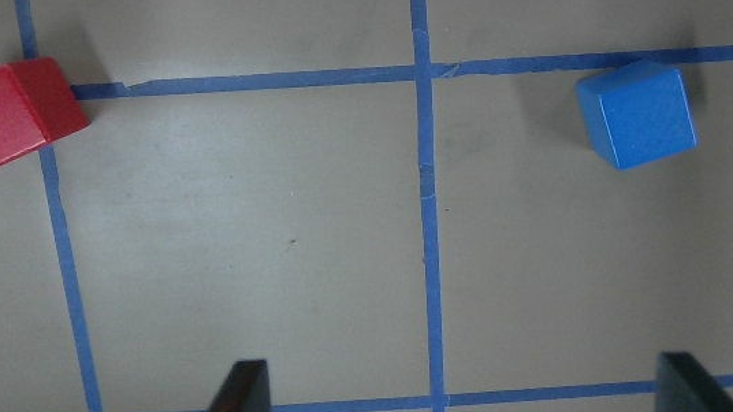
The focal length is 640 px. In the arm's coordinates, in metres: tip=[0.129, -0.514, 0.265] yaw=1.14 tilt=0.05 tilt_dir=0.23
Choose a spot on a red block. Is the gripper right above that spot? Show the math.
Red block: at (23, 106)
Where the gripper would land: (419, 170)
Gap right in the picture ≈ -0.222 m
Gap up in the picture ≈ 0.053 m
Picture right, in the arm's axes = (cos(yaw), sin(yaw)) = (cos(1.14), sin(1.14)) = (0.418, 0.909)
Picture up, in the arm's axes = (-sin(yaw), cos(yaw)) = (-0.909, 0.418)
Move = gap right × picture right + gap up × picture up = -0.222 × (0.418, 0.909) + 0.053 × (-0.909, 0.418) = (-0.141, -0.180) m
New position = tip + move = (0.129, -0.514) + (-0.141, -0.180) = (-0.012, -0.694) m
Length of the move = √((-0.141)² + (-0.180)²) = 0.229 m
Lined up (within 0.02 m)? 0.229 ≥ 0.02, so no
